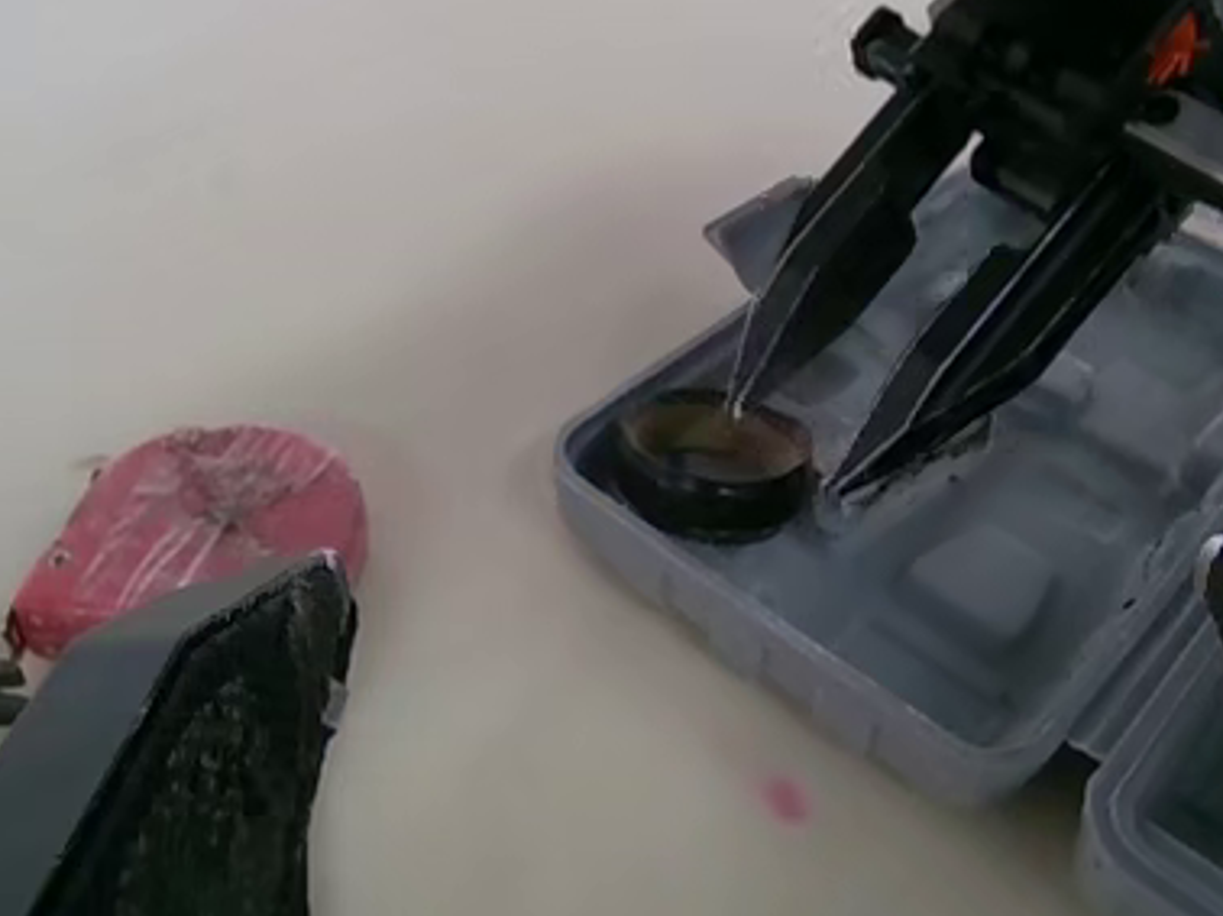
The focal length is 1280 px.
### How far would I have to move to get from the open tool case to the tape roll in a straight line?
roughly 6.6cm

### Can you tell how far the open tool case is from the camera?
roughly 24.7cm

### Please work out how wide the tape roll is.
roughly 4.3cm

